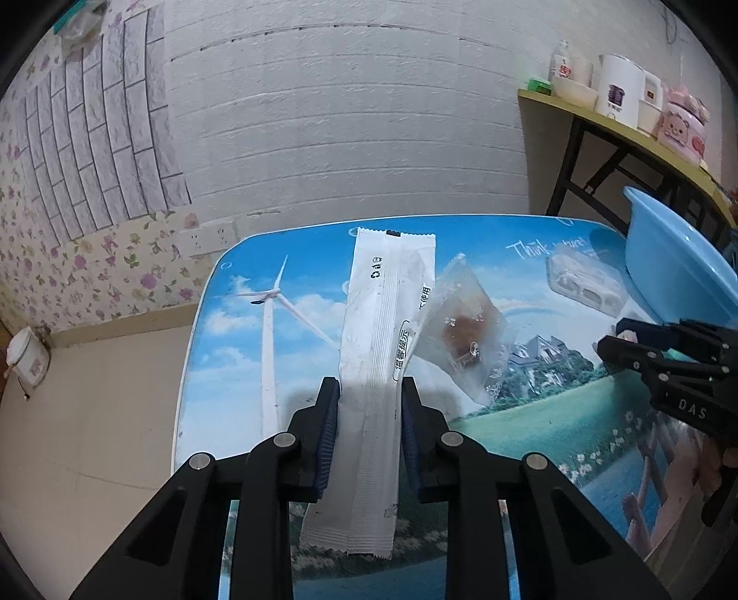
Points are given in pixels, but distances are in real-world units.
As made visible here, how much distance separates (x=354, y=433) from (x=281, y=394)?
57 millimetres

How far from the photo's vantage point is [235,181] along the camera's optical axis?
1.979ft

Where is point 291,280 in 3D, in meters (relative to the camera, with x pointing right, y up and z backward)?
(-0.059, 0.025, -0.213)

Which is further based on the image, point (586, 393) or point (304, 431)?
point (586, 393)

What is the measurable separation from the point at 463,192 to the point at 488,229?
56.7 cm

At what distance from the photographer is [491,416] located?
0.133 meters

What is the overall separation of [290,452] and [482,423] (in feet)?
0.336

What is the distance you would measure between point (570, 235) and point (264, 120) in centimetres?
64.7

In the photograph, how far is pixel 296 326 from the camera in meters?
0.179

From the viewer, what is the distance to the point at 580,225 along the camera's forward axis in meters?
0.320

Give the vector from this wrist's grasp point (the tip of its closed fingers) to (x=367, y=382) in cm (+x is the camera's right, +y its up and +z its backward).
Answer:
(0.0, 0.4, 0.9)

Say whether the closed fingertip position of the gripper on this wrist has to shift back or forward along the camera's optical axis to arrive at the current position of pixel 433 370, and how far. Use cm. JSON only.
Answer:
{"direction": "forward", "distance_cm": 2.4}

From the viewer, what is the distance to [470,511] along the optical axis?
0.160ft

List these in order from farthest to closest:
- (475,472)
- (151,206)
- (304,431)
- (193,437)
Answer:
(151,206)
(193,437)
(304,431)
(475,472)

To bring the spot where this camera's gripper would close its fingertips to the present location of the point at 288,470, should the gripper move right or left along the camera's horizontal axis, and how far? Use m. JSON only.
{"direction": "left", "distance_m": 0.022}

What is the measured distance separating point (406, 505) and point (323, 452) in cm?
5.8

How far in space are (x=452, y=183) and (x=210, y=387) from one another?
790 mm

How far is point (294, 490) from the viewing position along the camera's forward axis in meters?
0.064

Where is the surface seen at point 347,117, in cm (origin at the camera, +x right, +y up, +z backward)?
(-4.8, 45.9, -55.0)

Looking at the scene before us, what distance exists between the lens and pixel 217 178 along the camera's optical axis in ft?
1.915

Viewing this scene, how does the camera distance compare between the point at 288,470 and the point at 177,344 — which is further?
the point at 177,344

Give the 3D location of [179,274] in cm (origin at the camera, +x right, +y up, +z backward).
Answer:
(-59.9, 12.2, -75.1)

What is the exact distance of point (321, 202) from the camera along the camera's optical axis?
707mm

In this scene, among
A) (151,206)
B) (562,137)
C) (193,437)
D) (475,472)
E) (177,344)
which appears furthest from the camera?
(177,344)

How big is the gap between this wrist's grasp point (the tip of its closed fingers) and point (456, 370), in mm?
52

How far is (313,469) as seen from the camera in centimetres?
6.9

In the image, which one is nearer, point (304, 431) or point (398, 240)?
point (304, 431)
